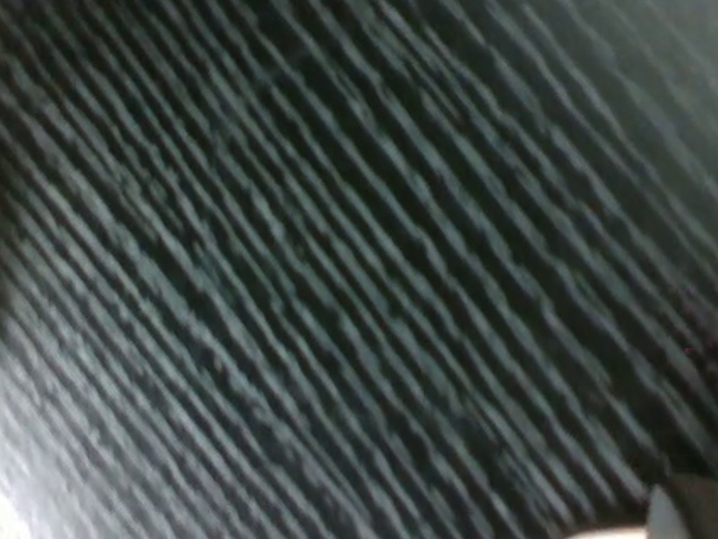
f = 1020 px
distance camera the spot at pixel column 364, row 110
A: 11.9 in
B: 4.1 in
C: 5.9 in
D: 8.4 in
C
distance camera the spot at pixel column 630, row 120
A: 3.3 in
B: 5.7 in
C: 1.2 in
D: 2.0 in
B
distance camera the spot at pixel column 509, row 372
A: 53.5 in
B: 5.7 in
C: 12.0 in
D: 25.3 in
B
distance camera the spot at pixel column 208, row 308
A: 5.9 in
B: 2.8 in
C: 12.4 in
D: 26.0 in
A
